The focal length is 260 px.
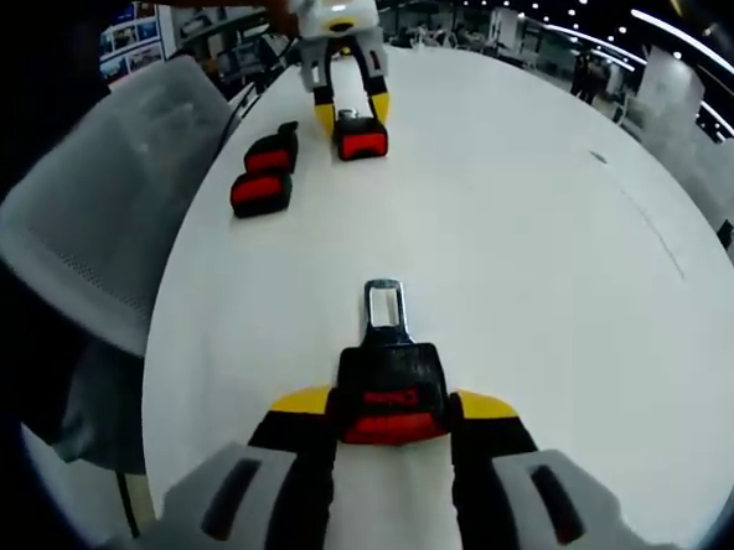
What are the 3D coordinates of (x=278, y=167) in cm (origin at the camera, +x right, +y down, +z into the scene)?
(-7.8, -9.3, 20.5)

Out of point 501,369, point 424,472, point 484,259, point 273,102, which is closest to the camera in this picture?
point 424,472

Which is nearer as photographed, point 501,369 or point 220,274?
point 501,369

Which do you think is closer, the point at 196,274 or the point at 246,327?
the point at 246,327

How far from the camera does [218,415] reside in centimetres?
11.6

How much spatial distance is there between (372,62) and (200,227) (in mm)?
242

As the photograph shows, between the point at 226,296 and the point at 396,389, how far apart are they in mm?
128

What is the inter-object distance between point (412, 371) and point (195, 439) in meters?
0.134

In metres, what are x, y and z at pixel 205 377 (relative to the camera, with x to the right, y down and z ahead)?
(-0.100, 0.061, 0.129)

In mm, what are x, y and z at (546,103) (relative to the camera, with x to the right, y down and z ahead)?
(456, -454, 451)

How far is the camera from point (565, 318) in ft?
0.451

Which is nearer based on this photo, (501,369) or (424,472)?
(424,472)

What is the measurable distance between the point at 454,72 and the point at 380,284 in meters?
0.755

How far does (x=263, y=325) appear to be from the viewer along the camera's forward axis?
0.488ft

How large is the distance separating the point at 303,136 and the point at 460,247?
24.2cm

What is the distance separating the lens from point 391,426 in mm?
97

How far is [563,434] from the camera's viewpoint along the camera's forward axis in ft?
0.317

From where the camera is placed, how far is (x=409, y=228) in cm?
18.7

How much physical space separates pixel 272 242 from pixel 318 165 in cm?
10.6

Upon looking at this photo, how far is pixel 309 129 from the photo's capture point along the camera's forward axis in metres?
0.304

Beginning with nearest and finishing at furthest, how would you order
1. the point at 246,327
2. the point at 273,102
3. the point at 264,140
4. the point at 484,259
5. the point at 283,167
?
the point at 246,327, the point at 484,259, the point at 283,167, the point at 264,140, the point at 273,102

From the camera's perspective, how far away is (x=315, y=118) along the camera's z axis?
1.076 ft

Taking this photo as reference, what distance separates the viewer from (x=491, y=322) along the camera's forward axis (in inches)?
5.58
